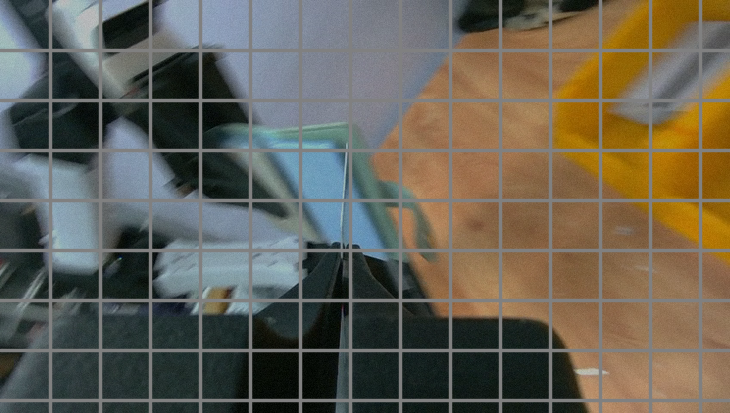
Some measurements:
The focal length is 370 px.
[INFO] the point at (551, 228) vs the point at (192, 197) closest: The point at (551, 228).
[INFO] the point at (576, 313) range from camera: 0.353m.
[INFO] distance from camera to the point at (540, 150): 0.458m.
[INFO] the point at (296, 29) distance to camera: 0.649m.
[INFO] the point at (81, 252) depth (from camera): 0.436m.
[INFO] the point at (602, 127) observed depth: 0.393m.
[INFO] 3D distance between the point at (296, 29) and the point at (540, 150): 0.455m.
